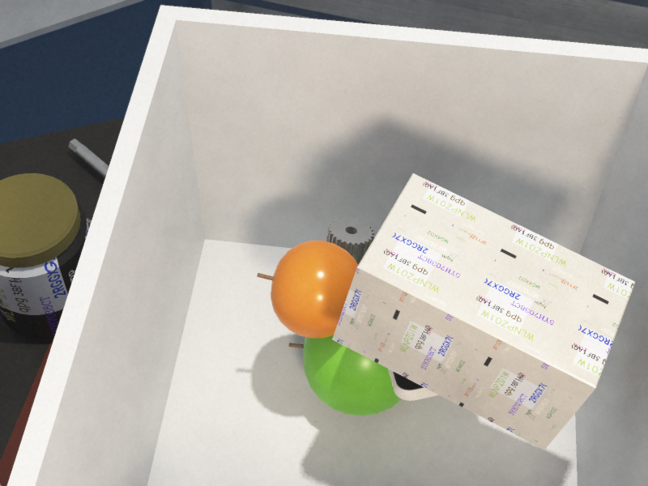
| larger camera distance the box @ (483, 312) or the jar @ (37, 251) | The jar. |
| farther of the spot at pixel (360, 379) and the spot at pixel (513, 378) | The spot at pixel (360, 379). |
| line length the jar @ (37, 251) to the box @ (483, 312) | 30.1 cm. |
